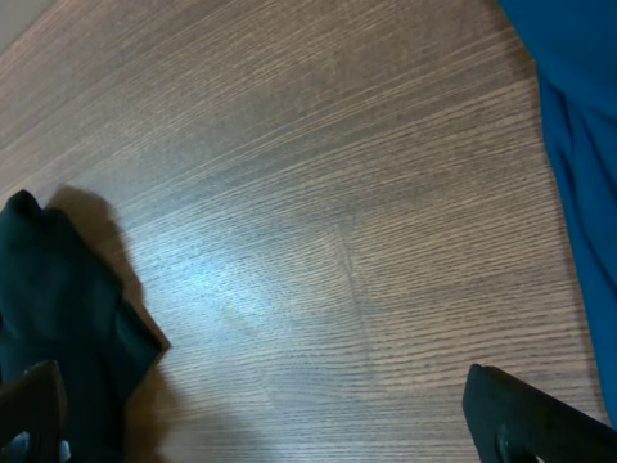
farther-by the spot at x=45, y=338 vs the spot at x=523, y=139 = 9.7 centimetres.
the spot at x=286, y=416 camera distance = 26.7 centimetres.
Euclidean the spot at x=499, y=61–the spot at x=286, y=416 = 23.8 centimetres.
